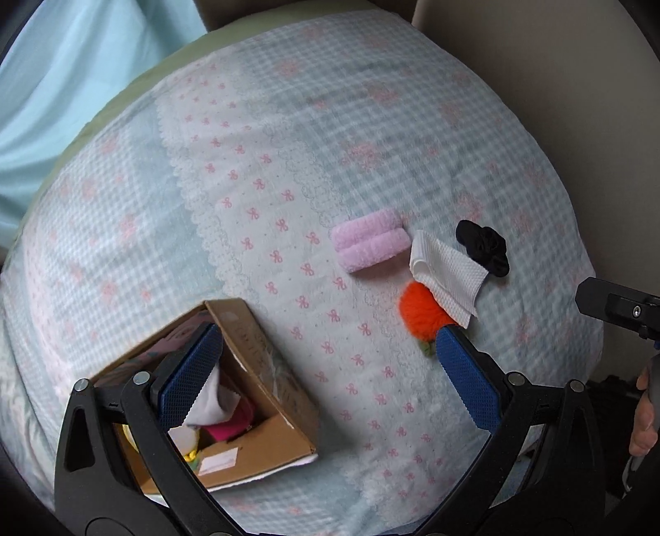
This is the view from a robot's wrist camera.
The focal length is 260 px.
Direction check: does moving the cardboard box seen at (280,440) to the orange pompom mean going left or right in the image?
right

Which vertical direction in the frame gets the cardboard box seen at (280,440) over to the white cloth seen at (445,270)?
up

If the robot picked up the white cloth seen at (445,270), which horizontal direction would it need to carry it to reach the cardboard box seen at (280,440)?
left

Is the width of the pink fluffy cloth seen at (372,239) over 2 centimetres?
yes

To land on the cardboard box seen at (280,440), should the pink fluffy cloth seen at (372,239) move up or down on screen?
down

